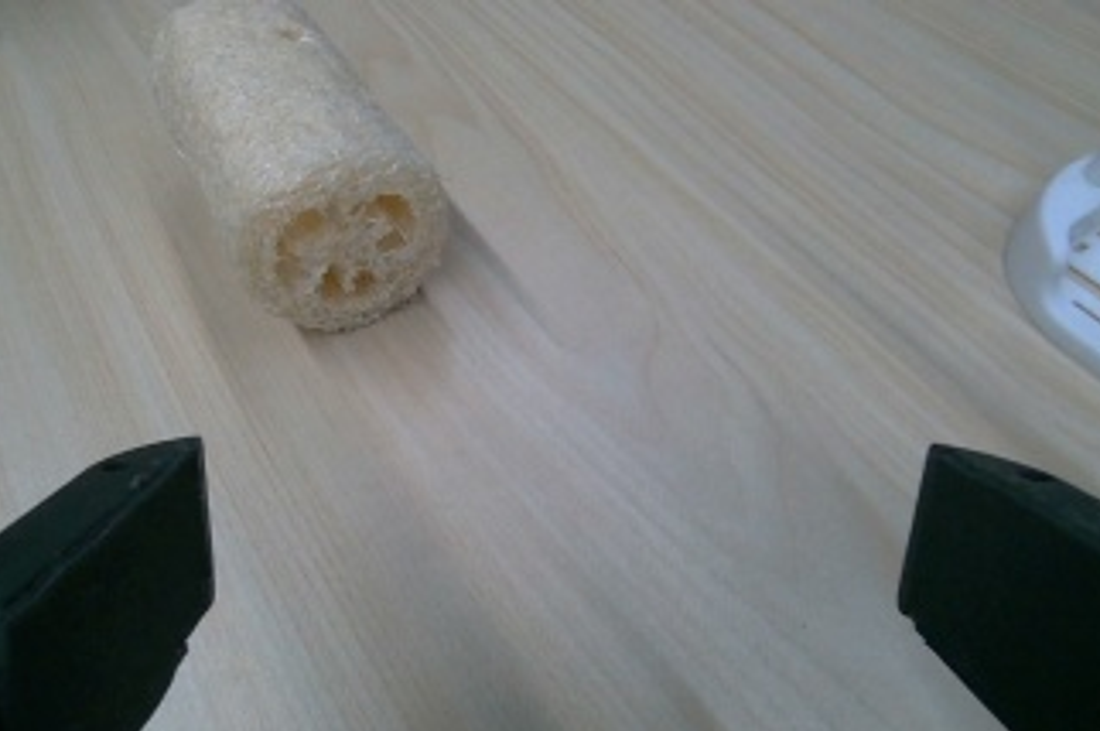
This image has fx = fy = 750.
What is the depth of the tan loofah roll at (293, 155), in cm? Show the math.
Real size ≈ 4.1 cm
Edges: (209, 198), (380, 112)
Size in pixels = √((380 − 209)² + (198 − 112)²) = 191 px
Distance from the camera = focal length × real size / size in pixels = 750 × 4.1 / 191 = 16.1 cm
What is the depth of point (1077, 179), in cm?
17.9
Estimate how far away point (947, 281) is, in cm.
18.5
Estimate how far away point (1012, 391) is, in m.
0.17
